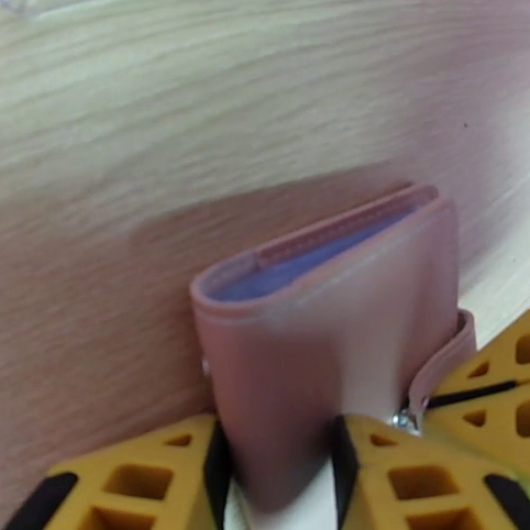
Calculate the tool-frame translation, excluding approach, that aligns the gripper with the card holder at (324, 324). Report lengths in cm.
0.7 centimeters to the right and 2.7 centimeters up
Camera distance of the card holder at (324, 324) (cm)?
approx. 8.3 centimeters
